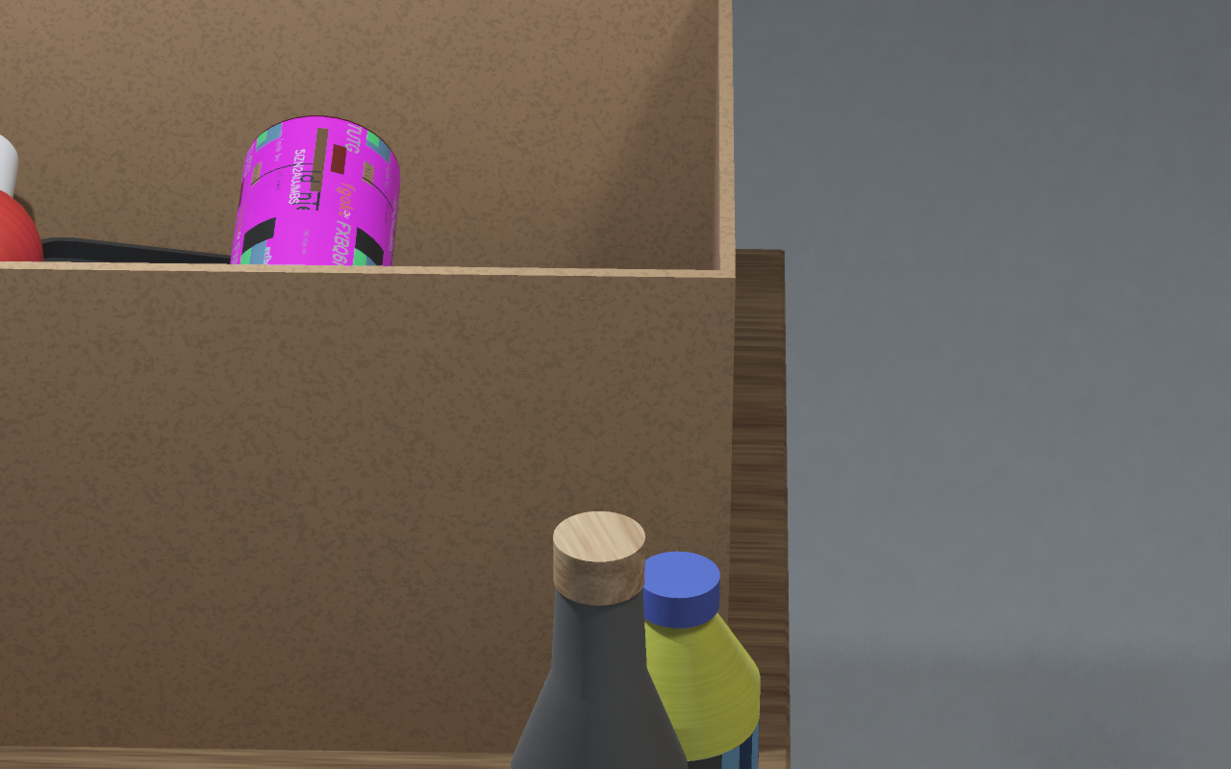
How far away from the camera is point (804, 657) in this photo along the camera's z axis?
9.554 ft

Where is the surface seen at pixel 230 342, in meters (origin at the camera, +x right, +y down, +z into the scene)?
(-0.145, -0.016, 1.419)

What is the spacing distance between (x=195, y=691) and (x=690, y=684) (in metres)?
0.244

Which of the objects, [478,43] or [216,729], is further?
[478,43]

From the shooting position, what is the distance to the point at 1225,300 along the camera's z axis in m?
3.388

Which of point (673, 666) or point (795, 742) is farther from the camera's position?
point (795, 742)

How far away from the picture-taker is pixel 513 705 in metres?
1.503

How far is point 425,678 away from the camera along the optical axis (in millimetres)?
1497

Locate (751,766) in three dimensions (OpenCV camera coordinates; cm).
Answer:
(5.0, 14.0, 138.4)

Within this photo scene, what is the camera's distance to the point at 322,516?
145.8 cm

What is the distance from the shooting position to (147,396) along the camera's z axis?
1.432m

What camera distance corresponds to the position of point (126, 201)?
1.724 m

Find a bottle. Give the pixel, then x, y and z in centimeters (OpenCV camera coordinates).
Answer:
(700,663), at (3.1, 10.0, 135.5)

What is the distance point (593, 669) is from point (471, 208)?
51.6 centimetres

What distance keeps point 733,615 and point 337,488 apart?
0.730 feet

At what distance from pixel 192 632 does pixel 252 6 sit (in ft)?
1.059

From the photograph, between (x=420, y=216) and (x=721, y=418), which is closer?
(x=721, y=418)

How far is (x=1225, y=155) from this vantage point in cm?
362.8
